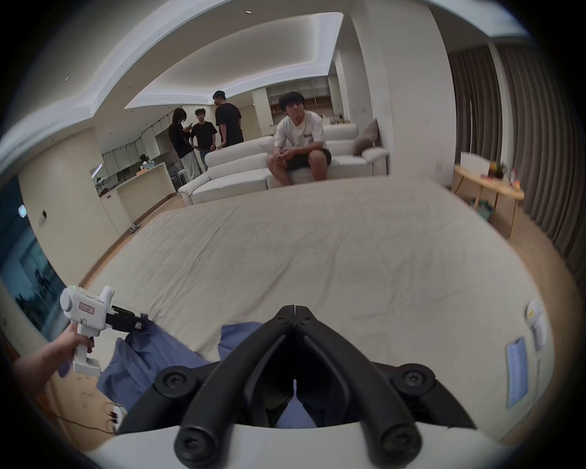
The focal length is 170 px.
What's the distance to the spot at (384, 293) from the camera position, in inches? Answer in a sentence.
The depth at the spot at (384, 293) is 12.5 in.
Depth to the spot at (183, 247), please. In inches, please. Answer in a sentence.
The spot at (183, 247) lies at roughly 24.9 in from the camera.
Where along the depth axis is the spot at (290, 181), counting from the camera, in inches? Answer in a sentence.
By my estimate, the spot at (290, 181) is 69.1 in from the camera.
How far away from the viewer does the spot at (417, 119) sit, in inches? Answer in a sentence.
The image puts the spot at (417, 119) at a depth of 44.0 in.
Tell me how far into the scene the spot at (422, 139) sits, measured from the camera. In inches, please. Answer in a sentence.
In this image, the depth of the spot at (422, 139) is roughly 48.0 in.
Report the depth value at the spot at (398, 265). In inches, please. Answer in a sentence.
The spot at (398, 265) sits 14.3 in from the camera.
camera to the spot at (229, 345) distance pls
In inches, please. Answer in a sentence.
Along the camera's viewing axis, the spot at (229, 345) is 11.2 in out.
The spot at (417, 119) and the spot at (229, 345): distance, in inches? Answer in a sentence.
A string stretched from the spot at (417, 119) to the spot at (229, 345) would measure 79.7 in.
